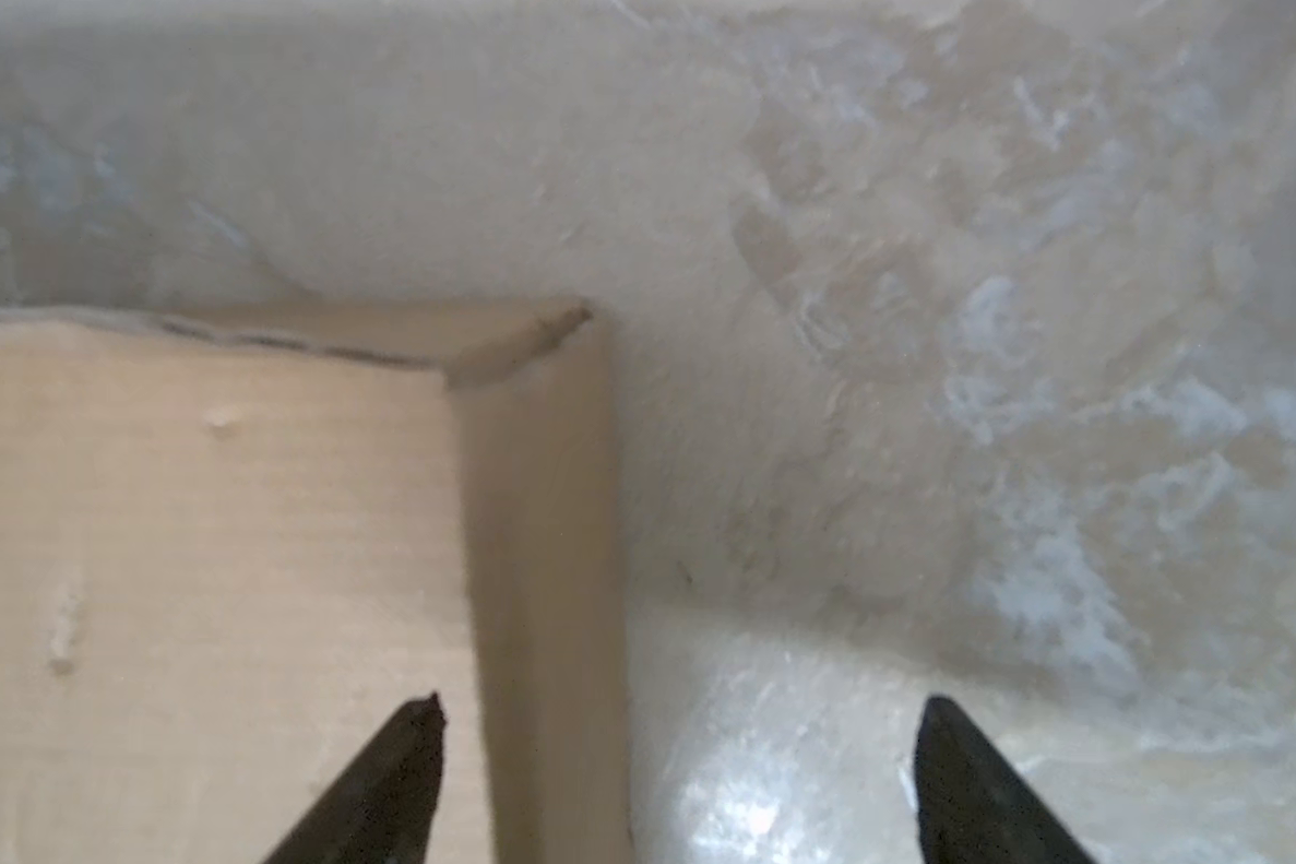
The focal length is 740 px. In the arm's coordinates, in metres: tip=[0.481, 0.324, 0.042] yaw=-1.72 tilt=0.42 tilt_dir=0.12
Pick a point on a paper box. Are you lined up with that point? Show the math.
Paper box: at (126, 535)
Spot straight below the gripper: (680, 680)
Offset right in the image: about -0.090 m
Offset up in the image: about 0.018 m
Image right, in the arm's axes = (cos(yaw), sin(yaw)) = (cos(-1.72), sin(-1.72)) = (-0.149, -0.989)
Image up, in the arm's axes = (-sin(yaw), cos(yaw)) = (0.989, -0.149)
Move = offset right * image right + offset up * image up = -0.090 * (-0.149, -0.989) + 0.018 * (0.989, -0.149) = (0.031, 0.086) m
New position = tip + move = (0.481, 0.324) + (0.031, 0.086) = (0.512, 0.410) m
Length of the move = sqrt(0.031^2 + 0.086^2) = 0.091 m
Lined up (within 0.02 m)? 0.091 >= 0.02, so no
